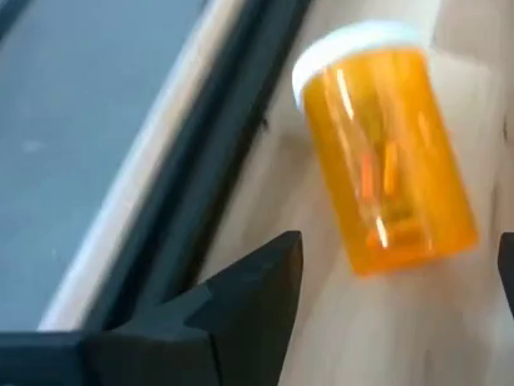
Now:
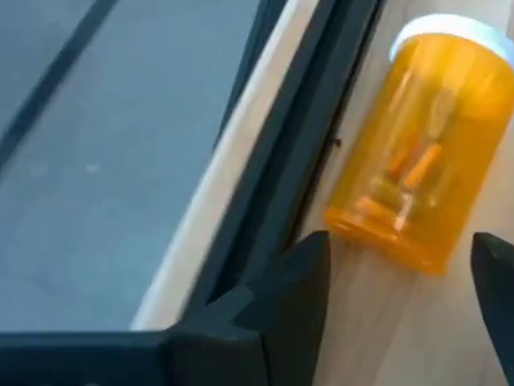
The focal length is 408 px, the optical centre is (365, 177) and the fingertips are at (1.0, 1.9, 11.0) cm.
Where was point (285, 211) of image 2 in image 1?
[204, 199]
